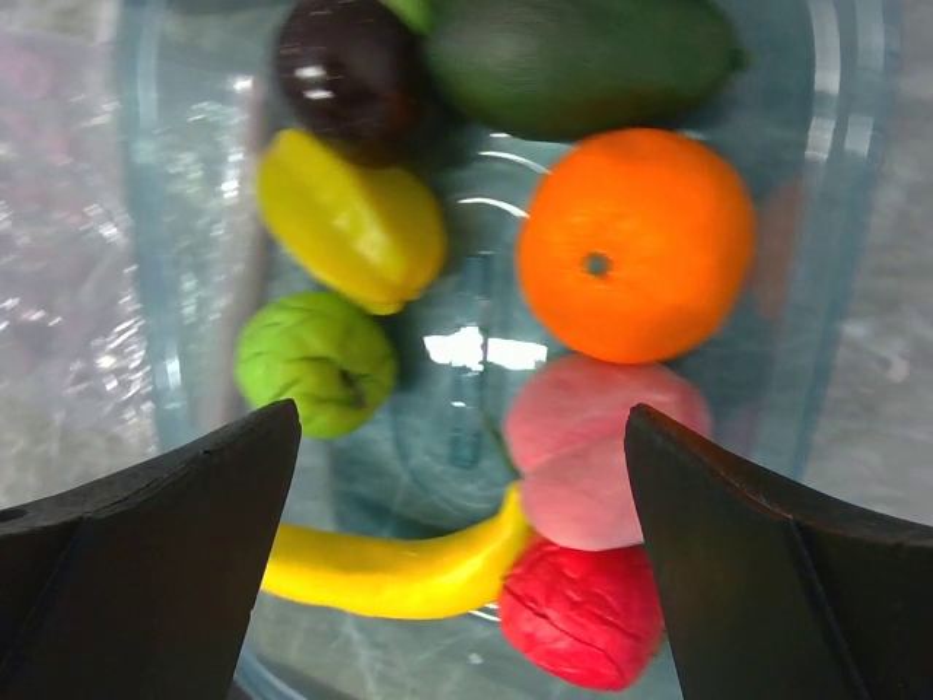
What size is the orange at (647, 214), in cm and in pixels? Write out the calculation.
Physical size ≈ 7.2 cm
Edge pixels: (596, 358), (676, 134)
Size in the image = √((676 − 596)² + (358 − 134)²) = 238 px
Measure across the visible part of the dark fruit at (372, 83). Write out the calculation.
Physical size ≈ 5.3 cm
Edge pixels: (279, 83), (426, 83)
Size in the image = 426 − 279 = 147 px
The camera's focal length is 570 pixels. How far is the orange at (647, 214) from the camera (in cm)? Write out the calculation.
Depth = focal length × physical size ÷ size in the image = 570 × 7.2 ÷ 238 = 17.2 cm
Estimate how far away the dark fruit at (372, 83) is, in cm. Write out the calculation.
Depth = focal length × physical size ÷ size in the image = 570 × 5.3 ÷ 147 = 20.6 cm
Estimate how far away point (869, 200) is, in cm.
19.4
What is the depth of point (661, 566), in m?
0.118
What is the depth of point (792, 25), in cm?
18.9
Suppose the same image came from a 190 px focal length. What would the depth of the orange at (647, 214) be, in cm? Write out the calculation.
Depth = focal length × physical size ÷ size in the image = 190 × 7.2 ÷ 238 = 5.7 cm
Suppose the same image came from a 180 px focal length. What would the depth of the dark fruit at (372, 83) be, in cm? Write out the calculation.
Depth = focal length × physical size ÷ size in the image = 180 × 5.3 ÷ 147 = 6.5 cm
